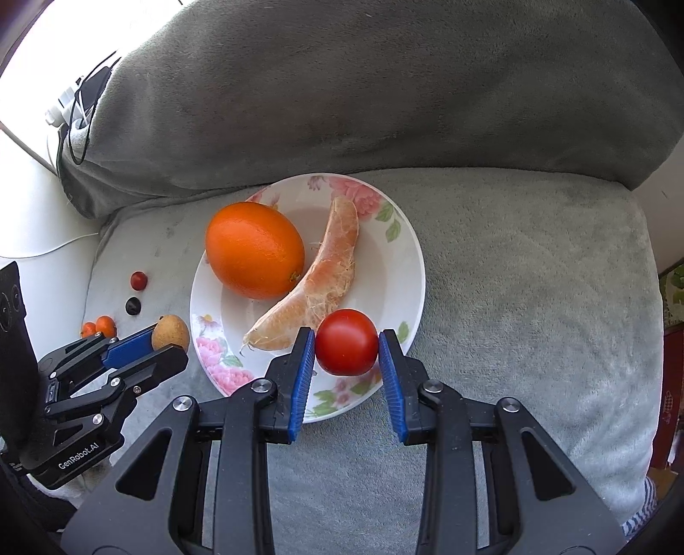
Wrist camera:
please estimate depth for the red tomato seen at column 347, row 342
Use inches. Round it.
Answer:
roughly 5 inches
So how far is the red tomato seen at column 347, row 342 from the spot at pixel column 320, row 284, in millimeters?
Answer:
roughly 54 millimeters
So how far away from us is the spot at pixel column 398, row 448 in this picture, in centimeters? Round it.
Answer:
roughly 14 centimeters
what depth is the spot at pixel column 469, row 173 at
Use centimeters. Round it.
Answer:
roughly 19 centimeters
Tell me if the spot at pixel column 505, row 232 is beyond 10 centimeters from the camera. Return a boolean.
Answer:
true
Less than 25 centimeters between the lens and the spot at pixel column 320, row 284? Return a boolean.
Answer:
true
